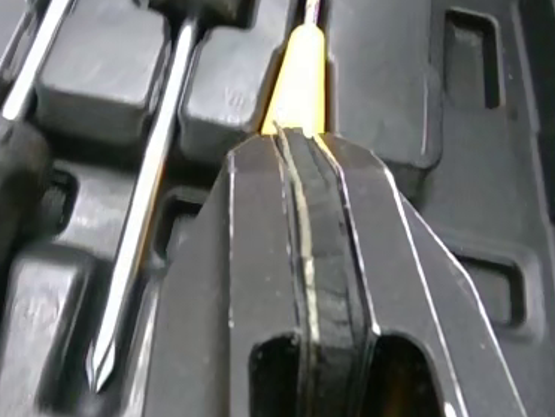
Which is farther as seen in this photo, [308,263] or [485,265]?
[485,265]

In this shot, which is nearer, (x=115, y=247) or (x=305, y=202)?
(x=305, y=202)

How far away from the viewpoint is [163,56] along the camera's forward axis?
0.113 m

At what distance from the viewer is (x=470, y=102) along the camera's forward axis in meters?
0.135

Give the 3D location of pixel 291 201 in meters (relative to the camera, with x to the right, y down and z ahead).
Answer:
(0.002, -0.001, 0.067)

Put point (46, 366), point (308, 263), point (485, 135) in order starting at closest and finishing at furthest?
point (308, 263) < point (46, 366) < point (485, 135)

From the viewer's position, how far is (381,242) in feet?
0.209

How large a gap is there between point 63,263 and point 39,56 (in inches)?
1.62

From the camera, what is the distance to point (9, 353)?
0.085 metres

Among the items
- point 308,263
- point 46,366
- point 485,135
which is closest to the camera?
point 308,263

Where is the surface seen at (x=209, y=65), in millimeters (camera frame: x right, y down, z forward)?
(-13, -28, 111)

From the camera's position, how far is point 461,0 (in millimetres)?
149

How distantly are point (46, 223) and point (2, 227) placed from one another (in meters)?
0.013

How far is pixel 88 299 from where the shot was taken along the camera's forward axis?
9.3cm

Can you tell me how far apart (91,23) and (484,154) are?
0.086 meters

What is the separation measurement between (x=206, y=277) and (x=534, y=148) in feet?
0.312

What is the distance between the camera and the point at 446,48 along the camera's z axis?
0.467ft

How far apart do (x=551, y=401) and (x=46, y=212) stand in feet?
0.311

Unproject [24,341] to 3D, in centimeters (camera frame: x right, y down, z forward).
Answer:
(-3.7, 2.0, 8.6)

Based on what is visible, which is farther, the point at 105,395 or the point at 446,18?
the point at 446,18

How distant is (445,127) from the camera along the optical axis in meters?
0.128

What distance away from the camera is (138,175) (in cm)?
10.4
